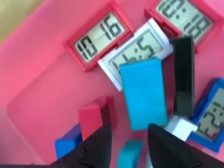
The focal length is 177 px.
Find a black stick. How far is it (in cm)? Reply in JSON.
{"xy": [183, 73], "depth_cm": 13.6}
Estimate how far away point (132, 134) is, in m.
0.185
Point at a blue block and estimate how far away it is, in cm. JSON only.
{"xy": [144, 93], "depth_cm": 14.7}
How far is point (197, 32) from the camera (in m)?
0.152
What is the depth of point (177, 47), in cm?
13.3
